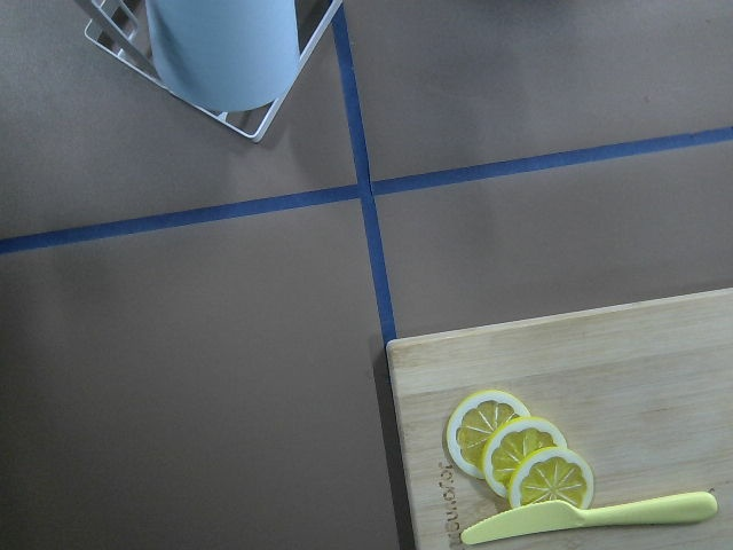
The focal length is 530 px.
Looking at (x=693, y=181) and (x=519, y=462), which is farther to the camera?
(x=693, y=181)

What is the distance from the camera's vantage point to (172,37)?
0.241 meters

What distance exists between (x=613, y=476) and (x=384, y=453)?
156 millimetres

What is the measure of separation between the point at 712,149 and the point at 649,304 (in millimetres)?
122

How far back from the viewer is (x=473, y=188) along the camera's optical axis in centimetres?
37.3

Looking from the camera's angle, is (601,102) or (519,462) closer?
(519,462)

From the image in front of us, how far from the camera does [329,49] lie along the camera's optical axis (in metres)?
0.369

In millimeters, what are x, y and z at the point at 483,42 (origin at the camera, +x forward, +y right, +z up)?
(373, 82, 165)

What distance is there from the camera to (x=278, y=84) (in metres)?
0.270

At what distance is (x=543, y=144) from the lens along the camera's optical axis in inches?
14.74

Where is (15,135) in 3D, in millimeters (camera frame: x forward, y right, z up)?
(362, -240, 97)

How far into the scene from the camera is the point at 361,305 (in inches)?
14.54

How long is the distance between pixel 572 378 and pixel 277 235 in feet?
0.731

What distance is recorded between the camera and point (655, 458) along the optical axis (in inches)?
14.28

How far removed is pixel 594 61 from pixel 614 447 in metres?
0.269

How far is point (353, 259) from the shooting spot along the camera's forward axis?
1.212ft

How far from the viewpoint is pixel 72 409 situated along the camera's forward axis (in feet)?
1.187

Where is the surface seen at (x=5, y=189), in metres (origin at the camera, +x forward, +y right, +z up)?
(0.362, -0.247, 0.060)

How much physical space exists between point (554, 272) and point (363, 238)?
13.6cm

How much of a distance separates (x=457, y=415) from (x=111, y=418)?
23.4 cm
